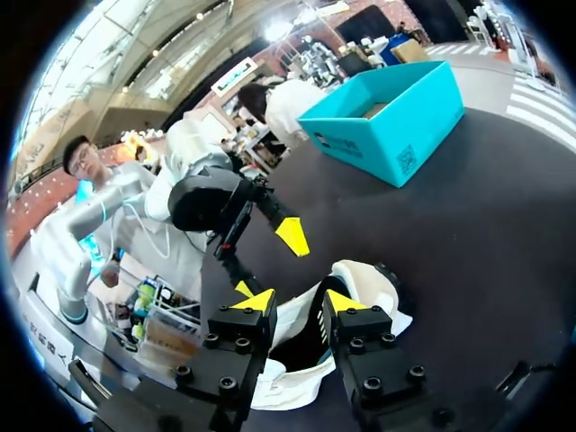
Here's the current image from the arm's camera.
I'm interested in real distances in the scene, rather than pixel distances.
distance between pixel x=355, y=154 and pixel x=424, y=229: 21 centimetres
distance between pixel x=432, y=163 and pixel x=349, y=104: 39 centimetres
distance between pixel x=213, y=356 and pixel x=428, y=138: 40 centimetres
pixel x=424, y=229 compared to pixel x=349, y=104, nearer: Pixel x=424, y=229
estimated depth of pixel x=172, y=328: 145 centimetres
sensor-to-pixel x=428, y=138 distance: 27 centimetres
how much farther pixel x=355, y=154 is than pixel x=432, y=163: 9 centimetres
